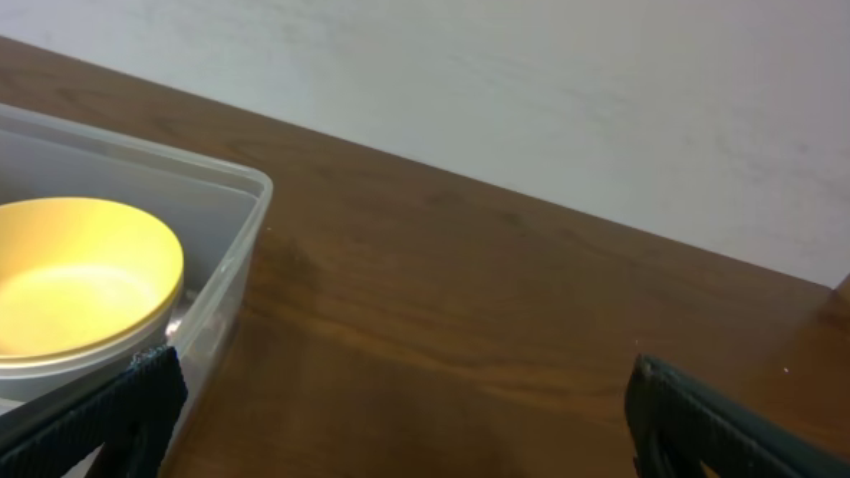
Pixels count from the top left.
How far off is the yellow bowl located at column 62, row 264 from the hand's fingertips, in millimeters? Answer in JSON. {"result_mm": 268}
